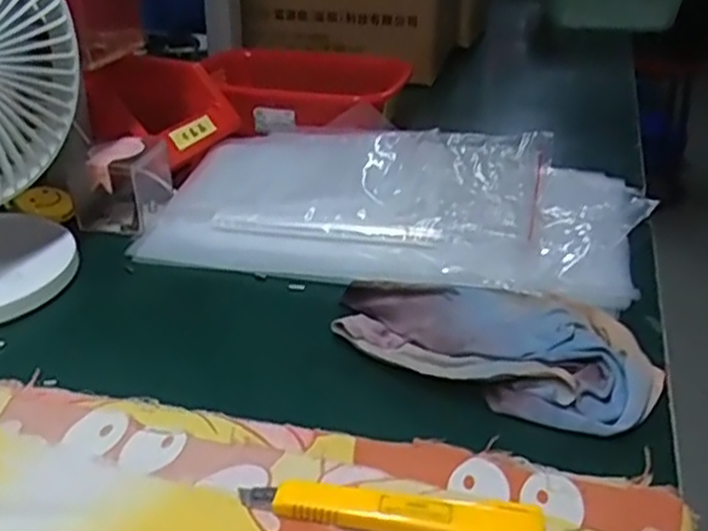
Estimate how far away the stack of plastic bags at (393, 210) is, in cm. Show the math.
Opposite edges: (129, 247), (637, 297)
Physical size ≈ 38.7 cm
Size in pixels = √((637 − 129)² + (297 − 247)²) = 510 px
Focal length ≈ 750 px
Depth = focal length × physical size / size in pixels = 750 × 38.7 / 510 = 56.9 cm
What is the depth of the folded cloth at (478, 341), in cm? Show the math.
Opposite edges: (332, 321), (660, 399)
Physical size ≈ 19.0 cm
Size in pixels = √((660 − 332)² + (399 − 321)²) = 337 px
Depth = focal length × physical size / size in pixels = 750 × 19.0 / 337 = 42.3 cm
